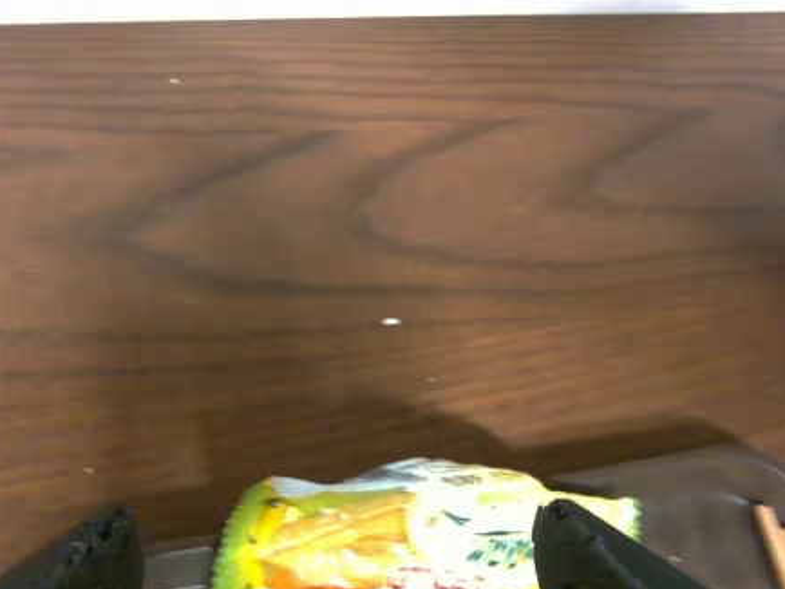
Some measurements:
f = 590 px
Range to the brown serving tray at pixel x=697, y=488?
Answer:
21.4 cm
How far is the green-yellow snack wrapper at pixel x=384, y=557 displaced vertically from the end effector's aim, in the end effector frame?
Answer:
Down by 6.1 cm
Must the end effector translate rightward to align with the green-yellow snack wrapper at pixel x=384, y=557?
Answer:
Yes
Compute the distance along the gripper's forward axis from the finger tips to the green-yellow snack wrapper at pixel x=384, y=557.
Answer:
5.1 cm
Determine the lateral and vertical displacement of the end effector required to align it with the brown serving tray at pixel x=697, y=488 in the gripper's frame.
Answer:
Right by 13.4 cm, down by 7.6 cm
